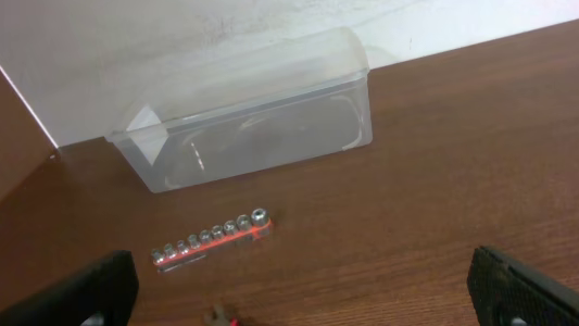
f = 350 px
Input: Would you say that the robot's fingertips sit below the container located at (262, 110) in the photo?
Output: yes
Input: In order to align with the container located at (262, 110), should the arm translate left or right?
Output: left
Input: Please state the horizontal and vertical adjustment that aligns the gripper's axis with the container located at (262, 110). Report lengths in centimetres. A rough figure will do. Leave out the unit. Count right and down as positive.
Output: -5, 7
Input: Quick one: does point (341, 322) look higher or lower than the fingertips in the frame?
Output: lower
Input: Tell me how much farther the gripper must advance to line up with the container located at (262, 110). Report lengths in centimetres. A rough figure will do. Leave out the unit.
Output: 29
